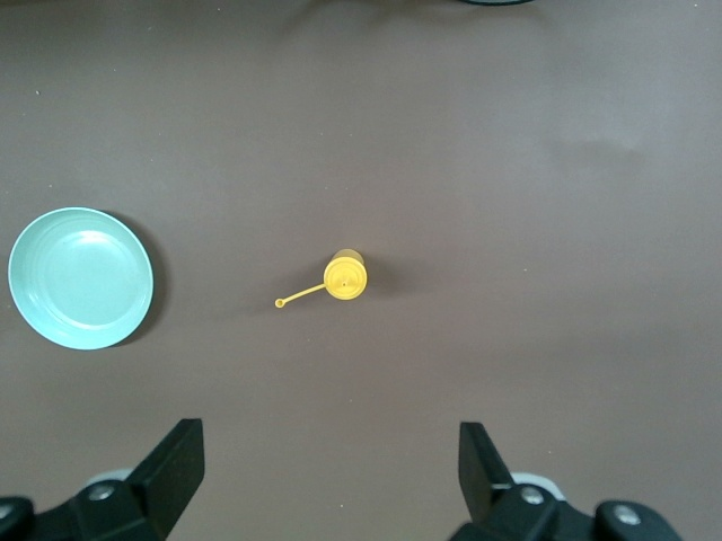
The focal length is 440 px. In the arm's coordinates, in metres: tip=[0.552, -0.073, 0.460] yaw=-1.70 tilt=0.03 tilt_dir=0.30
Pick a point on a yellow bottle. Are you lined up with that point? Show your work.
Yellow bottle: pixel (344, 278)
Going straight down, the gripper lands at: (357, 284)
Offset right in the image: about -0.010 m
Offset up in the image: about 0.025 m
Image right, in the arm's axes = (cos(yaw), sin(yaw)) = (cos(-1.70), sin(-1.70)) = (-0.129, -0.992)
Image up, in the arm's axes = (-sin(yaw), cos(yaw)) = (0.992, -0.129)
Move = offset right * image right + offset up * image up = -0.010 * (-0.129, -0.992) + 0.025 * (0.992, -0.129) = (0.026, 0.007) m
New position = tip + move = (0.552, -0.073) + (0.026, 0.007) = (0.578, -0.066) m
Length of the move = sqrt(0.026^2 + 0.007^2) = 0.027 m
Lined up (within 0.02 m)? 0.027 >= 0.02, so no
